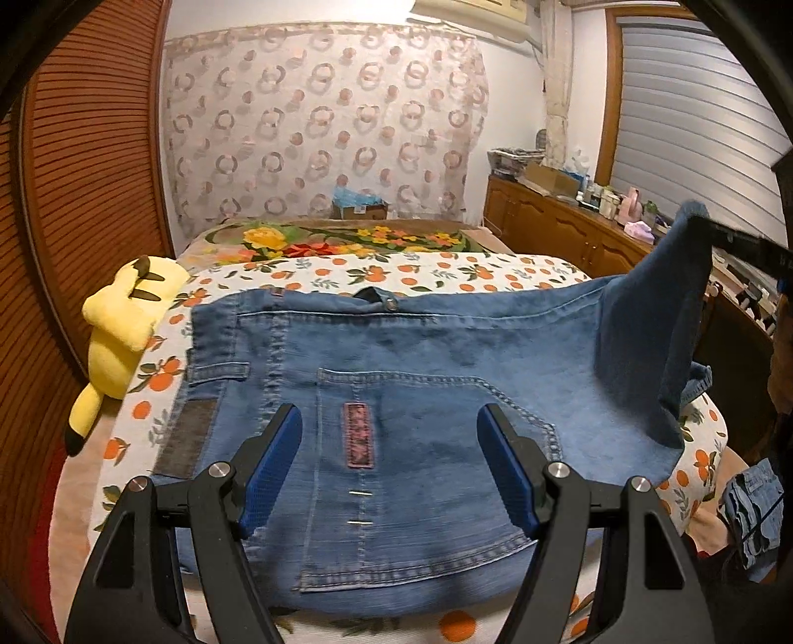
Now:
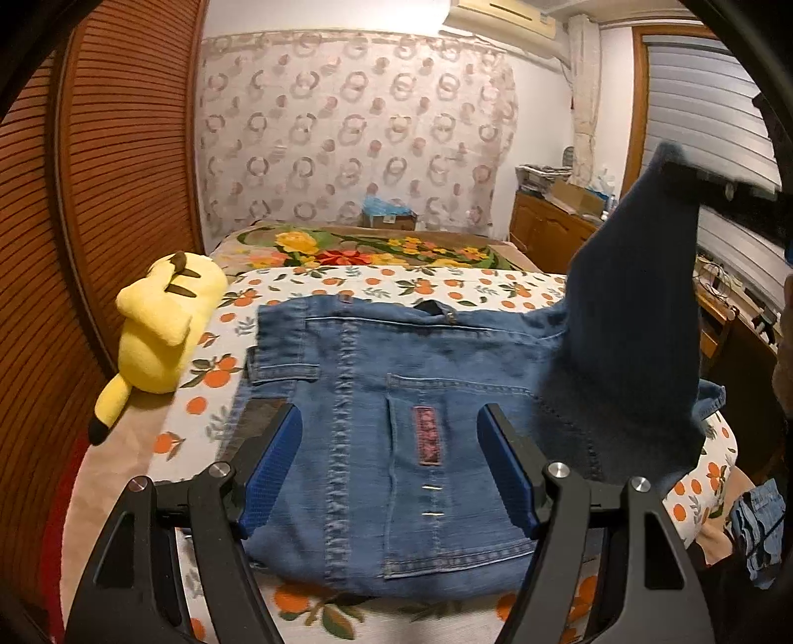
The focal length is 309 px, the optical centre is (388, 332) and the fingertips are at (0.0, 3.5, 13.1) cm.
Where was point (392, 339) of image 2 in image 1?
[326, 331]
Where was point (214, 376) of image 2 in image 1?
[159, 380]
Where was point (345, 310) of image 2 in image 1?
[276, 304]
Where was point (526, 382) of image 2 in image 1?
[479, 370]
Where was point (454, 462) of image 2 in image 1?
[387, 465]
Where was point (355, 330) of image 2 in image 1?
[285, 324]
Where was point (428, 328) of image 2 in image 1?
[365, 317]
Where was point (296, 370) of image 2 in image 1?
[226, 369]
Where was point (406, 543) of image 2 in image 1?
[327, 554]
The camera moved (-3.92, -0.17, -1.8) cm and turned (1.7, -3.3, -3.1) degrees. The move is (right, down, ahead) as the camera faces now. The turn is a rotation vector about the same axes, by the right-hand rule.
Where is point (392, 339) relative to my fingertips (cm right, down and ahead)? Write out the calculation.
In image 1: (326, 331)
Lens distortion: small
With the camera's turn undone = (326, 331) rotated by (-1.7, 3.3, 3.1) degrees = (344, 337)
Parallax in x = 344 - 392 = -48 px
Pixels from centre = 344 - 388 = -44 px
Depth = (focal length × move right - pixels from centre × move ahead) / parallax = (309 × (-3.92) - (-44) × (-1.8)) / (-48) = (-1211.28 - 79.2) / (-48) = -1290.48 / (-48) = 26.9 cm
Right of the camera = (x - centre x) × depth / focal length = (392 - 388) × 26.9 / 309 = 0.3 cm
Down from the camera = (y - centre y) × depth / focal length = (339 - 332) × 26.9 / 309 = 0.6 cm
Offset = (right, down, depth) - fingertips = (0.3, 0.6, 26.9) - (0.0, 3.5, 13.1) = (0.3, -2.9, 13.8) cm
Would the fingertips close on that exact spot? no
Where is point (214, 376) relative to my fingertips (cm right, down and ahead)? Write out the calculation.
In image 1: (159, 380)
Lens distortion: too large to triangulate
Depth by eye ≈ 25.6 cm
Right of the camera ≈ -16.3 cm
Down from the camera ≈ 4.1 cm
Offset = (right, down, depth) - fingertips = (-16.3, 4.1, 25.6) - (0.0, 3.5, 13.1) = (-16.3, 0.6, 12.5) cm
Would the fingertips close on that exact spot? no
